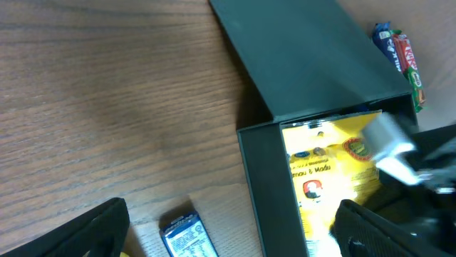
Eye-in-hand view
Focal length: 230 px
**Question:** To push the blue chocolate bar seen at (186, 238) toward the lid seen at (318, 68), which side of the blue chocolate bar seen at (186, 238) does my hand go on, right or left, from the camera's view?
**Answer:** left

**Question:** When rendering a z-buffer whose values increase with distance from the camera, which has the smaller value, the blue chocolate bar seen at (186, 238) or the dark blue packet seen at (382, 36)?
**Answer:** the blue chocolate bar

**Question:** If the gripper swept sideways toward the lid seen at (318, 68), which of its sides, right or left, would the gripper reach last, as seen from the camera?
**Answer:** right

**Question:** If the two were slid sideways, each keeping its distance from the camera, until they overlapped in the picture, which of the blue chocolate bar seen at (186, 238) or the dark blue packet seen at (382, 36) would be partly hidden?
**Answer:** the dark blue packet

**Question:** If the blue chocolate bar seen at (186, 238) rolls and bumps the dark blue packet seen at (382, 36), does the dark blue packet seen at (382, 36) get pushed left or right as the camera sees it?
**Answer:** right

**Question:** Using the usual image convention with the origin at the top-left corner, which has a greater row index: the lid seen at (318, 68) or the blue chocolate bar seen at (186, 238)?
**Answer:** the blue chocolate bar

